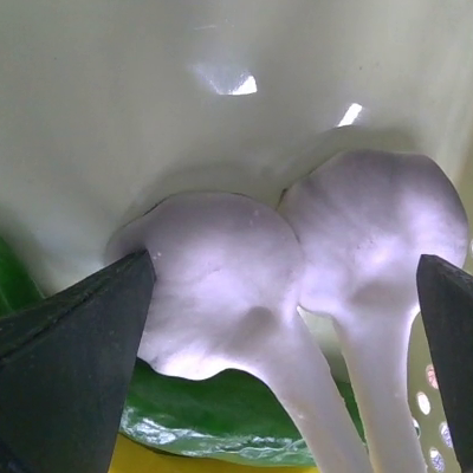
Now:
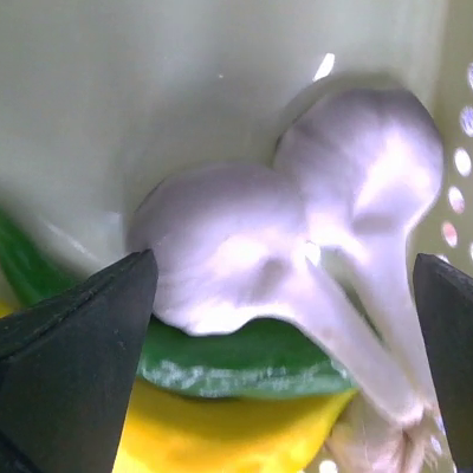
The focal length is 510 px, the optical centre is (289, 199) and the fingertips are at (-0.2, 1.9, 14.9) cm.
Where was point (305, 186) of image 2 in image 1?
[304, 244]
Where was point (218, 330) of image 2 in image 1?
[189, 374]
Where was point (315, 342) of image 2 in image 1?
[289, 413]
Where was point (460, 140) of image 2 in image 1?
out of view
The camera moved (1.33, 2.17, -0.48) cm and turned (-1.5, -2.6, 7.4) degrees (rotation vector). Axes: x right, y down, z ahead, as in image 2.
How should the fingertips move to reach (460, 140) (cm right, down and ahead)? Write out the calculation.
In image 1: out of view, so can't triangulate
Estimated depth ≈ 17.5 cm
Right of the camera = (x − centre x) × depth ÷ focal length = (460 − 289) × 17.5 ÷ 510 = 5.9 cm
Down from the camera = (y − centre y) × depth ÷ focal length = (140 − 199) × 17.5 ÷ 510 = -2.0 cm
From the fingertips = (right, down, depth) − fingertips = (5.9, -2.0, 17.5) − (-0.2, 1.9, 14.9) = (6.1, -3.9, 2.6) cm
Between the fingers? no
